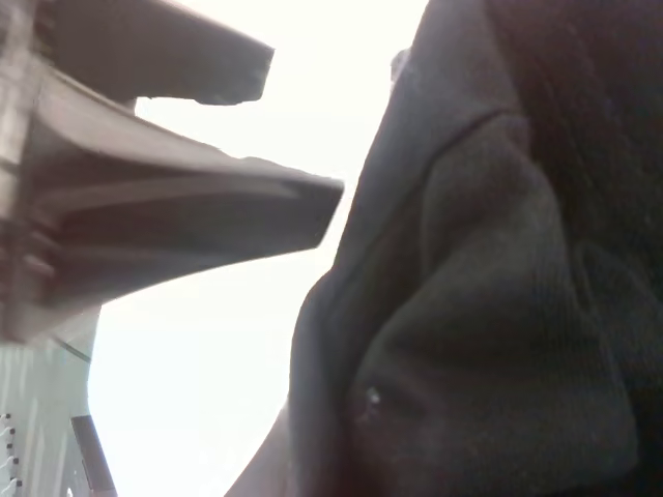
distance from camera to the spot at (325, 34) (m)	0.281
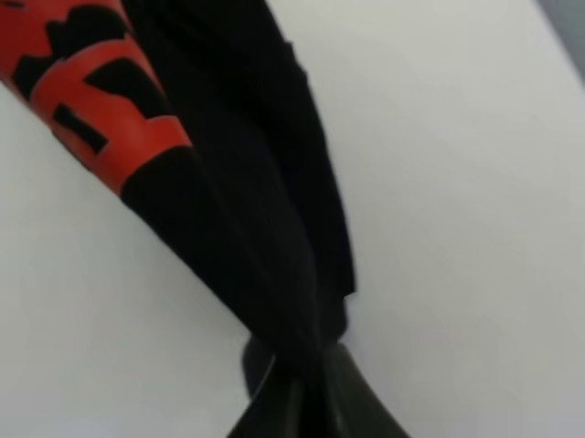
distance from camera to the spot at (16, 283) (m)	0.327
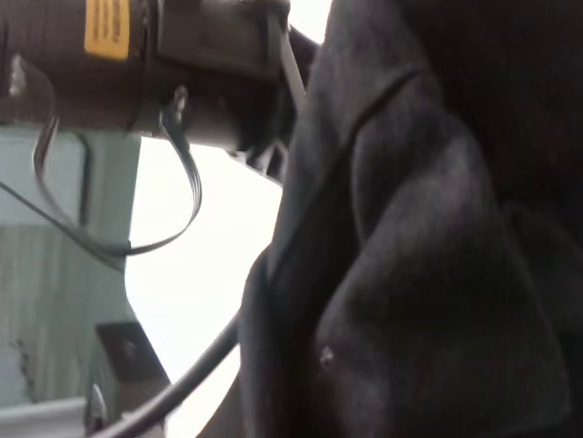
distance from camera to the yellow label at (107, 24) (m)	0.205
